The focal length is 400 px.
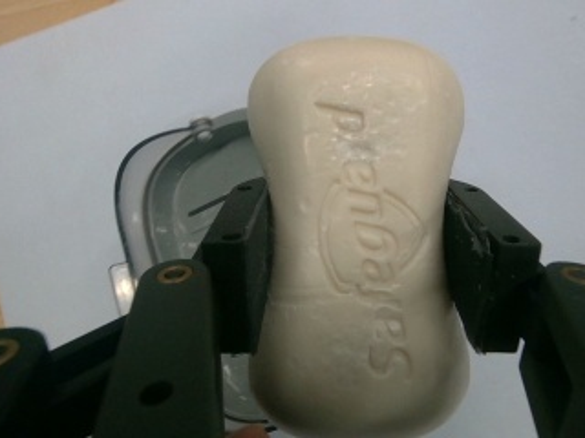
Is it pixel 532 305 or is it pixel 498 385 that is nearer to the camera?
pixel 532 305

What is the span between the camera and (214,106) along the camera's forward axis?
0.22 meters

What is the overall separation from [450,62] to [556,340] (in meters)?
0.20

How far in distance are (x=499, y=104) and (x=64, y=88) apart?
0.789 ft

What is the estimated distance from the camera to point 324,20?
231mm

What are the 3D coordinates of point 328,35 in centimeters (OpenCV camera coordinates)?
(2.1, -10.7, 22.9)

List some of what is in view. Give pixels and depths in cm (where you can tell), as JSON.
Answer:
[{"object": "soap dish", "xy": [174, 196], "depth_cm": 18.0}, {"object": "soap bar", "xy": [357, 238]}]

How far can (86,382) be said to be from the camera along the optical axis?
67 mm

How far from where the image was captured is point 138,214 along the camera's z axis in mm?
166

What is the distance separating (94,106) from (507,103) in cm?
22.8

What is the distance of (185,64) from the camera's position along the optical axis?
22.6 centimetres

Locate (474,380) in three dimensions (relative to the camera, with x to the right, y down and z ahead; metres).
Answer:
(0.087, 0.077, 0.181)

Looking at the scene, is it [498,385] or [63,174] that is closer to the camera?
[498,385]

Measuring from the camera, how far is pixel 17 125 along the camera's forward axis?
0.22 metres

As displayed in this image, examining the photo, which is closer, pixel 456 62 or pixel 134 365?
pixel 134 365

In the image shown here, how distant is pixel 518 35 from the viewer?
0.22m

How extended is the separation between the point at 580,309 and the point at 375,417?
0.142ft

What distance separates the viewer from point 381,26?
22.9 centimetres
